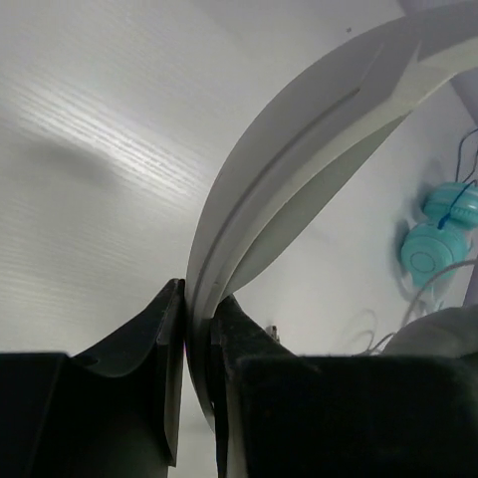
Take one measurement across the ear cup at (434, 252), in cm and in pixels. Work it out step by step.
True size ≈ 6.7 cm
Edge pixels: (417, 225), (444, 267)
Size in the image = √((444 - 417)² + (267 - 225)²) = 50 px
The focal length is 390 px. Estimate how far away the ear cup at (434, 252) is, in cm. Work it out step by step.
Distance = focal length · true size / size in the image = 390 · 6.7 / 50 = 52.3 cm
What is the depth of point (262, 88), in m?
0.37
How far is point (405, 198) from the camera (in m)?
0.57
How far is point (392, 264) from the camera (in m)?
0.57
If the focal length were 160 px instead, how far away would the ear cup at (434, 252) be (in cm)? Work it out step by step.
Distance = focal length · true size / size in the image = 160 · 6.7 / 50 = 21.4 cm
